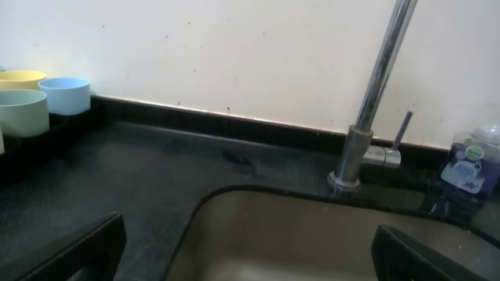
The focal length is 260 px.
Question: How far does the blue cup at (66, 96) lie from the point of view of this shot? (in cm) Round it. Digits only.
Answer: 44

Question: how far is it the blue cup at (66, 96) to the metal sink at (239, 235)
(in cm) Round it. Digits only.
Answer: 38

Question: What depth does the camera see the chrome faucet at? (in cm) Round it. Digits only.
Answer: 39

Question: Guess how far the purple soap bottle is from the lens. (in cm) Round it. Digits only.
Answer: 42

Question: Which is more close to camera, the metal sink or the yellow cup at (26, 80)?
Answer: metal sink

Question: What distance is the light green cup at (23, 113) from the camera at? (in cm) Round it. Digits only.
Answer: 36

